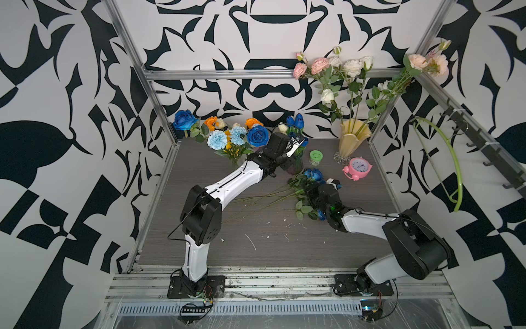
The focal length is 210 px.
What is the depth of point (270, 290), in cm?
74.5
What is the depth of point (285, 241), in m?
0.865
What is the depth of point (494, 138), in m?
0.610
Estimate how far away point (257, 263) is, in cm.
80.7
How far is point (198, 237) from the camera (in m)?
0.500
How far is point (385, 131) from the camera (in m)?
1.158
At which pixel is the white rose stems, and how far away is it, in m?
(354, 70), 0.871 m
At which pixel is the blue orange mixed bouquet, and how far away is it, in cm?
(231, 139), 73.5 cm
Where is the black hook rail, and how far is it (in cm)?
(495, 157), 56.4 cm
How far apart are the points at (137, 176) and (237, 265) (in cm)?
58.5
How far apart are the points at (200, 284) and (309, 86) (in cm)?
94.3
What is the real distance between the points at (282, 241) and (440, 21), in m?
1.048
